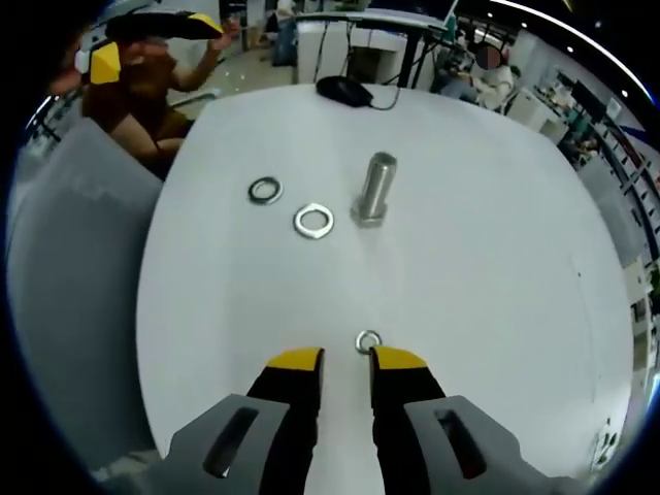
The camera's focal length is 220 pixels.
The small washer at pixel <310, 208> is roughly 3.4 cm across.
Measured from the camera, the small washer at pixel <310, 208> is 19.6 cm away.
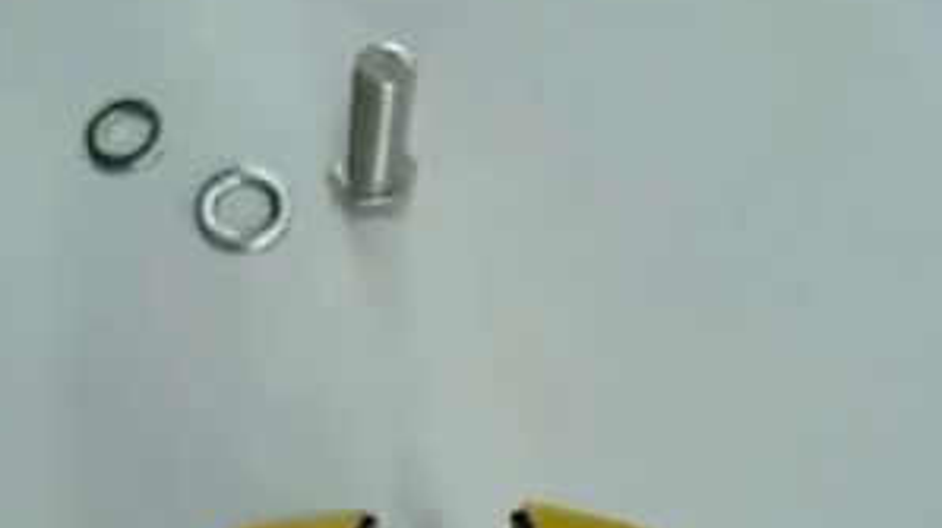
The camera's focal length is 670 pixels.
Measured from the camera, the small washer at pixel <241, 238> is 23.7 cm away.
